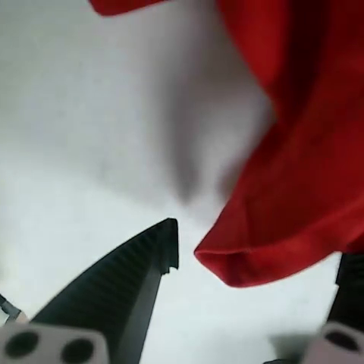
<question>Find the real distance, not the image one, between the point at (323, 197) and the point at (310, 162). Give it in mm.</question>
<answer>11</answer>
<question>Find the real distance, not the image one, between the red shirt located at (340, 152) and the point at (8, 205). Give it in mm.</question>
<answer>140</answer>
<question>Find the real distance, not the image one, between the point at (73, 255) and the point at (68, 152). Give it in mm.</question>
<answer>57</answer>
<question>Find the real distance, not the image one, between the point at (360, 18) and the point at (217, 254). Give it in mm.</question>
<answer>83</answer>
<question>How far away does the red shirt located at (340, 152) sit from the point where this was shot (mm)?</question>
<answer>92</answer>
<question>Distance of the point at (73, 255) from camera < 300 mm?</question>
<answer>yes</answer>
